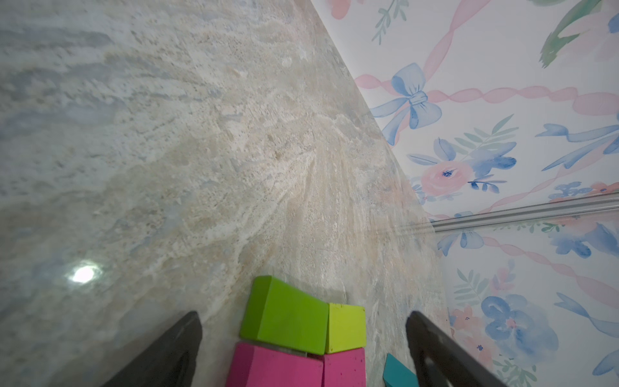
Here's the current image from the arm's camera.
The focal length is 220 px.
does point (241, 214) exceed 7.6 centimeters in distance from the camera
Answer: Yep.
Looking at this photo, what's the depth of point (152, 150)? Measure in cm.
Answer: 10.0 centimeters.
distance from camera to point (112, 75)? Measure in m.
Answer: 0.094 meters.
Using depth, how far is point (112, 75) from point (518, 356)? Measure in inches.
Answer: 33.6 inches.
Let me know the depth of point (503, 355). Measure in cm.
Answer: 54.3 centimeters.
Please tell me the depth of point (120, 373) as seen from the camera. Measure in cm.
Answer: 6.2 centimeters.
